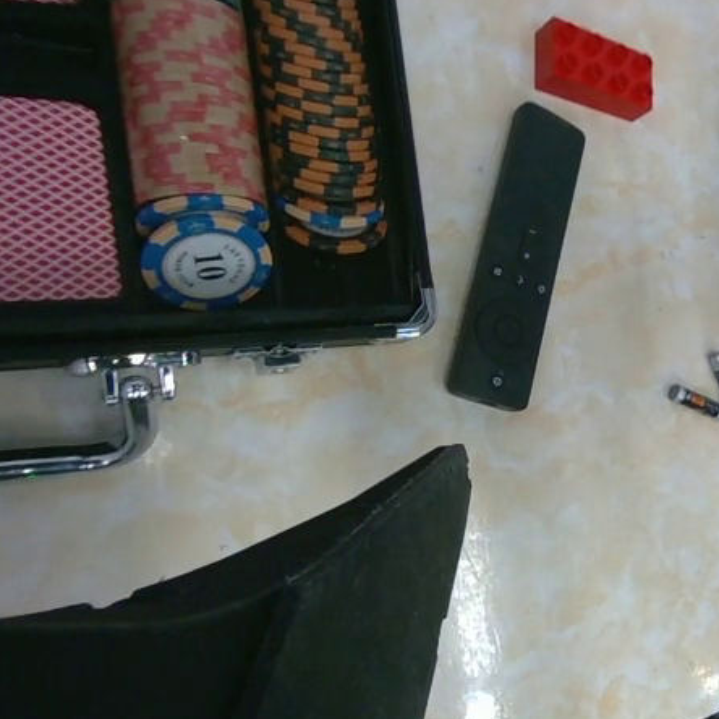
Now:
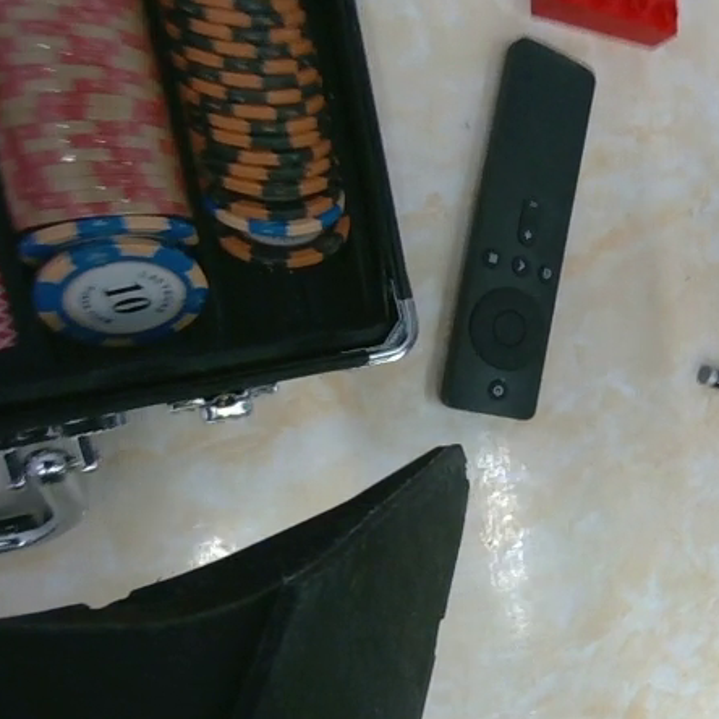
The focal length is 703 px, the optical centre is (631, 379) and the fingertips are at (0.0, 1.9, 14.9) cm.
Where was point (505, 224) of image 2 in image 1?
[509, 246]
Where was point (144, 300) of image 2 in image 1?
[222, 270]
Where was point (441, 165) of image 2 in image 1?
[458, 198]
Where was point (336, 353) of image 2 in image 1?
[370, 325]
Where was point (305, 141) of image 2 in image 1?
[359, 157]
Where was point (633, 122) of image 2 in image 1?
[615, 177]
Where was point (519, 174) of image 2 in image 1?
[520, 208]
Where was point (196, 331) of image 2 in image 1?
[259, 300]
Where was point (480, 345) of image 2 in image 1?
[483, 342]
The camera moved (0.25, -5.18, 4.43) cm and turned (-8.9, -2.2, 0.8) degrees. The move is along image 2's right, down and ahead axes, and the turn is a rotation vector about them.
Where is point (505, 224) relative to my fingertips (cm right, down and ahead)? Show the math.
Same point in image 1: (509, 246)
Lens distortion: small
Without the rotation = (509, 246) rotated by (8.9, 2.2, -0.8) degrees = (529, 131)
Disparity in y = 131 − 224 = -93 px
Pixels from centre = 131 − 379 = -248 px
Depth = (focal length × move down − pixels from centre × move ahead) / disparity = (703 × (-5.18) − (-248) × 4.43) / (-93) = (-3641.54 − (-1098.64)) / (-93) = -2542.9 / (-93) = 27.3 cm
Right of the camera = (x − centre x) × depth / focal length = (505 − 631) × 27.3 / 703 = -4.9 cm
Down from the camera = (y − centre y) × depth / focal length = (224 − 379) × 27.3 / 703 = -6.0 cm
From the fingertips = (right, down, depth) − fingertips = (-4.9, -6.0, 27.3) − (0.0, 1.9, 14.9) = (-4.9, -7.9, 12.4) cm
Between the fingers? no
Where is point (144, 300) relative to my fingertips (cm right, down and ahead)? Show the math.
Same point in image 1: (222, 270)
Lens distortion: small
Without the rotation = (222, 270) rotated by (8.9, 2.2, -0.8) degrees = (241, 164)
Disparity in y = 164 − 300 = -136 px
Pixels from centre = 164 − 379 = -215 px
Depth = (focal length × move down − pixels from centre × move ahead) / disparity = (703 × (-5.18) − (-215) × 4.43) / (-136) = (-3641.54 − (-952.45)) / (-136) = -2689.09 / (-136) = 19.8 cm
Right of the camera ≈ -13.9 cm
Down from the camera ≈ -2.2 cm
From the fingertips = (right, down, depth) − fingertips = (-13.9, -2.2, 19.8) − (0.0, 1.9, 14.9) = (-13.9, -4.1, 4.9) cm
Between the fingers? no
